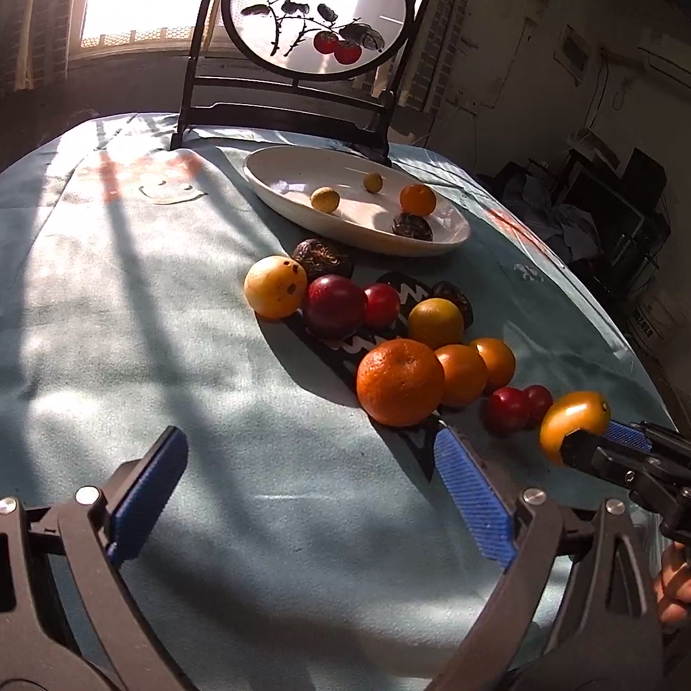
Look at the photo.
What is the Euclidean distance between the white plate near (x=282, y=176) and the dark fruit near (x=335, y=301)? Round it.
10 inches
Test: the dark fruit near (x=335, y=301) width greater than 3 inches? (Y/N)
N
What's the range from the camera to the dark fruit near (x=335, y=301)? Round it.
7 inches
